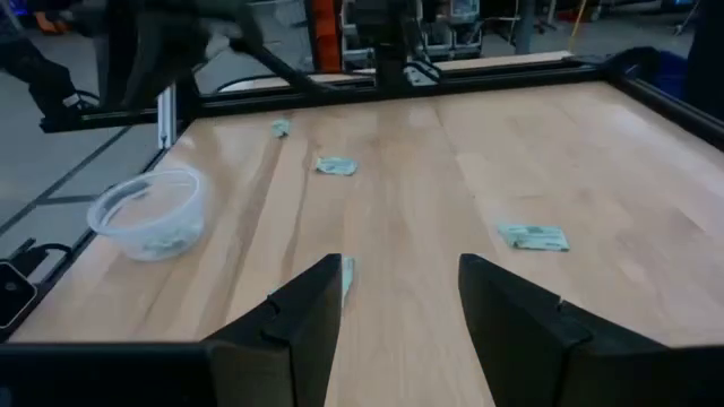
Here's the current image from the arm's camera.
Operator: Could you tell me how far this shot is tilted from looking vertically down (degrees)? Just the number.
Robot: 54
